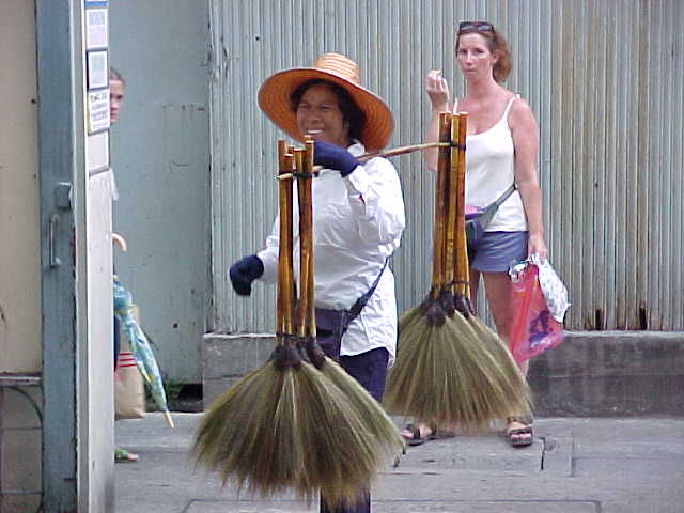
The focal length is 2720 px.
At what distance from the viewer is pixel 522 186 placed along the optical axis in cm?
1212

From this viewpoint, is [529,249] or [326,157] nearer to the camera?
[326,157]

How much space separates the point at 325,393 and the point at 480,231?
4631mm

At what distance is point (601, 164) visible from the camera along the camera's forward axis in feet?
42.9

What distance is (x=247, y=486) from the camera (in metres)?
7.61

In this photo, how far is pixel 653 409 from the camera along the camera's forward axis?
13171mm

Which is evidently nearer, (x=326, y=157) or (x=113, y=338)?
(x=326, y=157)

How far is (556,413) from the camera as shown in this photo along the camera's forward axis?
13.3 meters

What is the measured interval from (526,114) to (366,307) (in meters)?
3.66

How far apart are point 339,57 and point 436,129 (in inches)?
128

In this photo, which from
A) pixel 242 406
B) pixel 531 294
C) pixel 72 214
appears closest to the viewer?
pixel 242 406

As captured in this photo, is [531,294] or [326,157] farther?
[531,294]

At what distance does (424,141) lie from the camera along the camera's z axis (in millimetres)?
12913

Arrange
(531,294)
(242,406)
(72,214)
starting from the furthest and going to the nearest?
1. (531,294)
2. (72,214)
3. (242,406)

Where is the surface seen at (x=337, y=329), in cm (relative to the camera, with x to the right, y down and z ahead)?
(-1, 23, 845)

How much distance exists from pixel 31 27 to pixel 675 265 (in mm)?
4921

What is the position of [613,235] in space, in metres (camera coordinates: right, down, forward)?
(1.31, -0.10, 13.12)

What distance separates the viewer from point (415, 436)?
40.3ft

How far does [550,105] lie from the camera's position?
13031mm

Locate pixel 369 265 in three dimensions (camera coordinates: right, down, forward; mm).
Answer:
(86, 29, 8546)

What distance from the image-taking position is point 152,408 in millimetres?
13820

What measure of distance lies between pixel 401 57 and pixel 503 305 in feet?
4.72

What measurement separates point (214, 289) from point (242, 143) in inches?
29.1
